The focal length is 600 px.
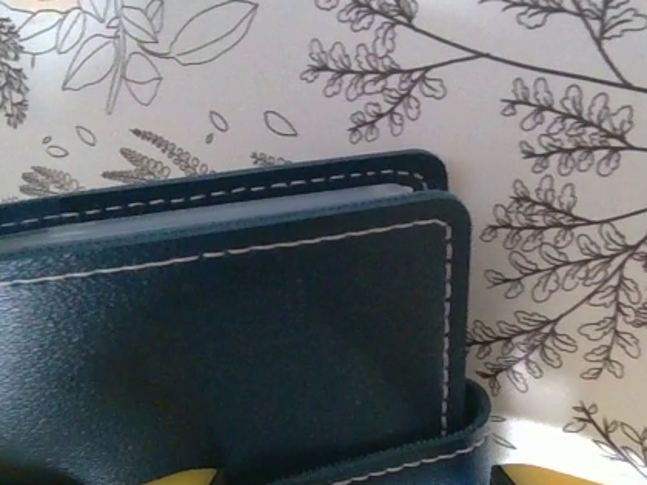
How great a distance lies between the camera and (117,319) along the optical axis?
7.9 cm

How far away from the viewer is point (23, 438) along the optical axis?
0.275 ft

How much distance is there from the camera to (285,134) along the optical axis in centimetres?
10.9

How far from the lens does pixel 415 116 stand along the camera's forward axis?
0.098 metres

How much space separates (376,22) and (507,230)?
0.129 feet

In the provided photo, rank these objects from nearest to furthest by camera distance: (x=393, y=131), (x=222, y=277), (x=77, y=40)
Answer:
(x=222, y=277)
(x=393, y=131)
(x=77, y=40)

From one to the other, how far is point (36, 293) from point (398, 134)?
5.9 centimetres

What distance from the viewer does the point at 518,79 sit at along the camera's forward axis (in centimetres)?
8.9

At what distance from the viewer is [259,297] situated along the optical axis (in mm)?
80

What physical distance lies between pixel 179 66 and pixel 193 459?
0.071 meters

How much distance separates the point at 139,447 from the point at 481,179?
6.6 cm

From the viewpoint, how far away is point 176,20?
113 mm

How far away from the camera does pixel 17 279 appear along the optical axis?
0.076 metres

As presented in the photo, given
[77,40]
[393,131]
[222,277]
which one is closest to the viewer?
[222,277]

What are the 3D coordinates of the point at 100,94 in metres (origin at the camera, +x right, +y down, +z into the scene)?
(-0.045, -0.030, 0.126)

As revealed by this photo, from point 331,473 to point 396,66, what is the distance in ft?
0.208

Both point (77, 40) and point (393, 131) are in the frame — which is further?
point (77, 40)

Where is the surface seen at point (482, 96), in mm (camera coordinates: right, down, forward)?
(25, -22, 92)

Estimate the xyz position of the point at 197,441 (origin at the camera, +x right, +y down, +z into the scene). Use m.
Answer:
(-0.018, 0.029, 0.087)

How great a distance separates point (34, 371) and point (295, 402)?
35 millimetres

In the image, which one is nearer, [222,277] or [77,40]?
[222,277]

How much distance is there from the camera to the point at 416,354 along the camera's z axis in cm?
8.5

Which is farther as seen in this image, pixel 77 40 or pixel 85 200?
pixel 77 40
